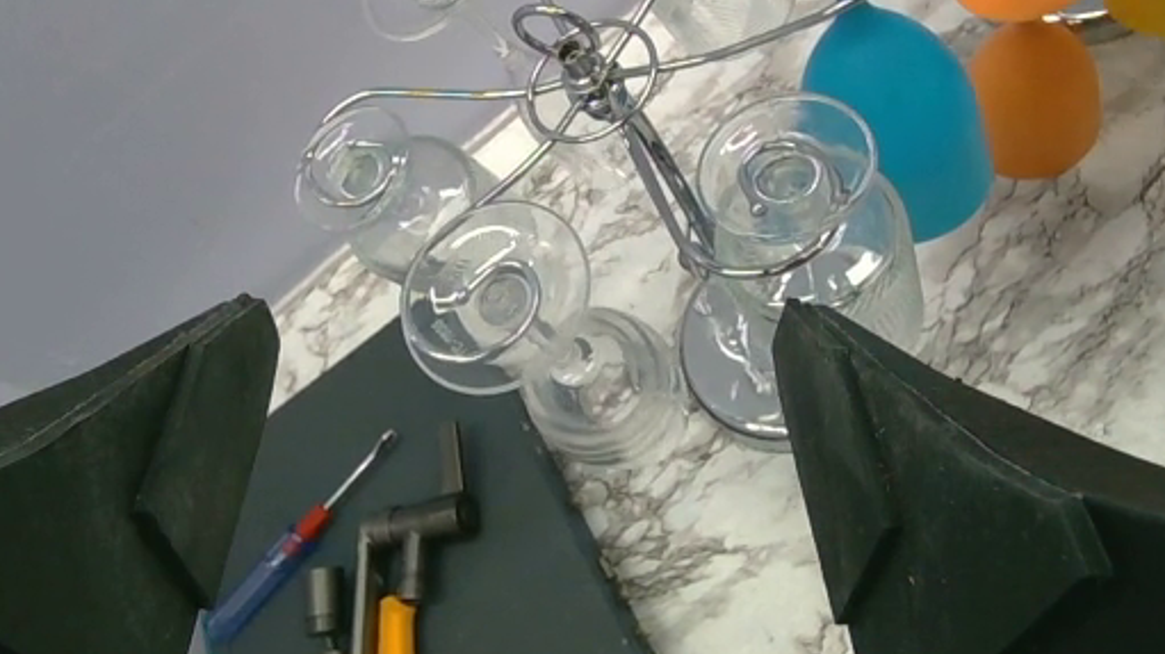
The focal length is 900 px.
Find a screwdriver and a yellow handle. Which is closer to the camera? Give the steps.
Screwdriver: at (279, 561), depth ≈ 63.4 cm
Yellow handle: at (397, 616), depth ≈ 57.2 cm
Compare the depths: 57.2 < 63.4
Closer: yellow handle
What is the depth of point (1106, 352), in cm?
52.1
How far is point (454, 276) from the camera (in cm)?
32.1
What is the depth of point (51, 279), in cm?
71.8
